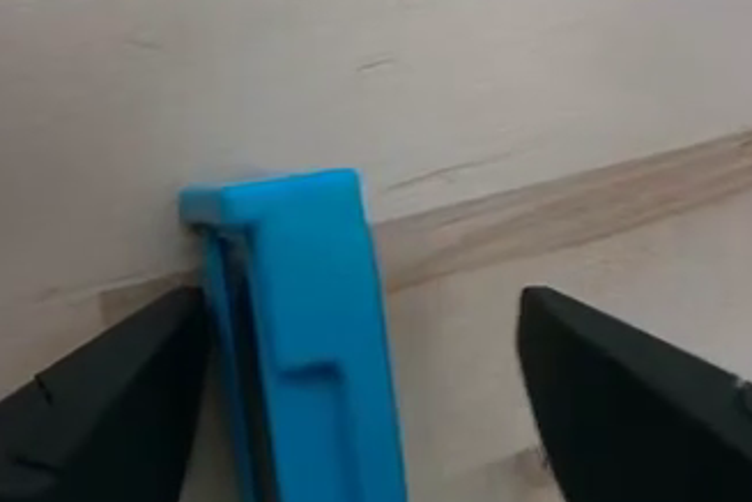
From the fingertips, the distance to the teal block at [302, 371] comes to 0.02m.
